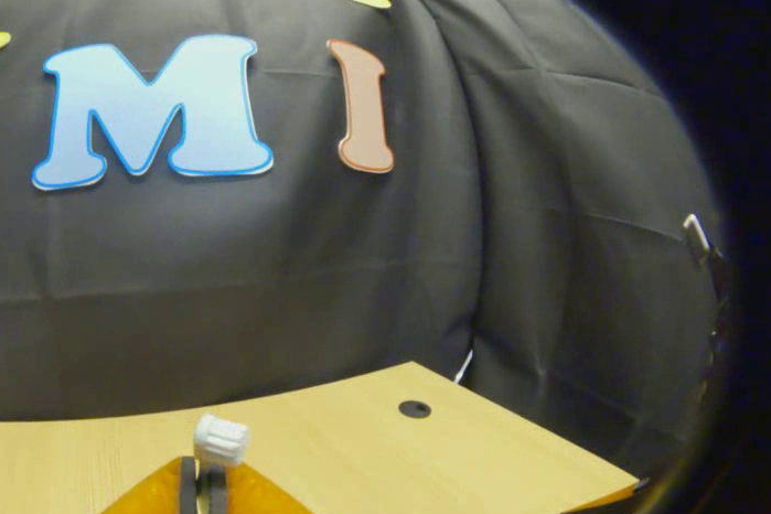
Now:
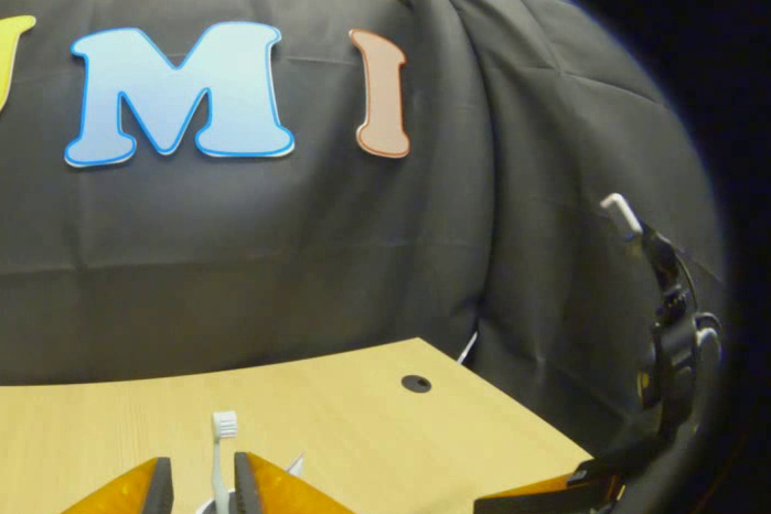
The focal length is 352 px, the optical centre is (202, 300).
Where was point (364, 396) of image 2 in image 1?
[360, 426]
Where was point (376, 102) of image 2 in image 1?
[357, 114]
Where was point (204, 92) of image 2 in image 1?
[178, 108]
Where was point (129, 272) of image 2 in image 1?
[100, 301]
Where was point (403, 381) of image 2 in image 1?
[400, 407]
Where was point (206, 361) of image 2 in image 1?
[187, 395]
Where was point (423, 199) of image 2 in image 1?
[409, 215]
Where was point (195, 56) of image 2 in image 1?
[169, 72]
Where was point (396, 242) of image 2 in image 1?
[384, 261]
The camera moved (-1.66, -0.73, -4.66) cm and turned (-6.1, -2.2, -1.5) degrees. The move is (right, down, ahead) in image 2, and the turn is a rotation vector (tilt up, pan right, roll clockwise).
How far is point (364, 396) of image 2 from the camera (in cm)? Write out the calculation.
In image 1: (360, 426)
Lens distortion: too large to triangulate
Depth ≈ 54.2 cm
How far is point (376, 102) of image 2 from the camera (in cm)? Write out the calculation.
In image 1: (357, 114)
Lens distortion: too large to triangulate
Depth ≈ 61.9 cm
